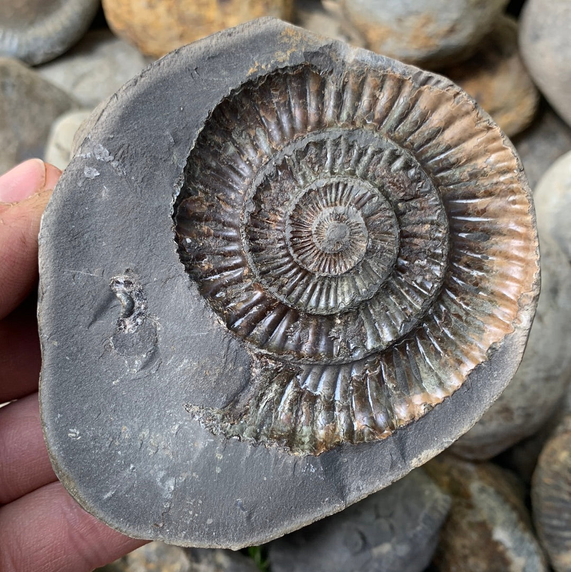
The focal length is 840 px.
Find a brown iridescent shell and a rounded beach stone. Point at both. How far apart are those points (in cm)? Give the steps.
Brown iridescent shell: at (353, 249), depth ≈ 14.6 cm
Rounded beach stone: at (275, 287), depth ≈ 14.9 cm
Gap across the image ≈ 1.5 cm
Depth gap = 14.9 − 14.6 = 0.3 cm
Total distance = √(gap across the image² + depth gap²) = √(1.5² + 0.3²) = 1.5 cm
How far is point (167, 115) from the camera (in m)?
0.150
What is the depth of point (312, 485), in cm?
15.4
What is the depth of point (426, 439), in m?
0.157
